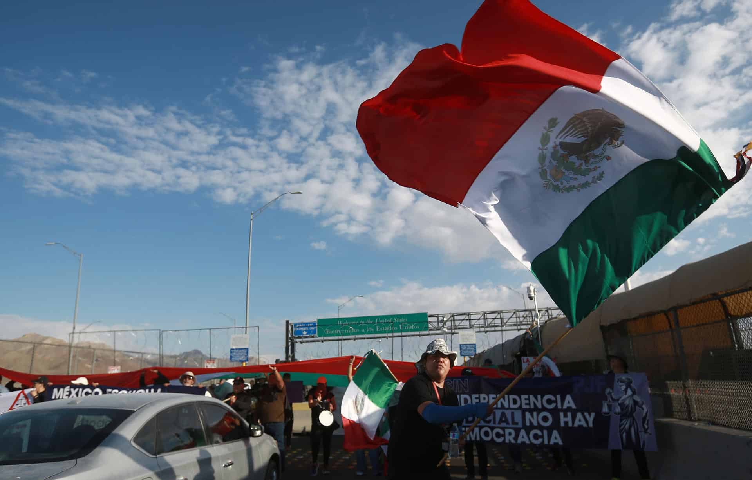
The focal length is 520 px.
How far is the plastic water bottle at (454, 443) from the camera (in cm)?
372.1
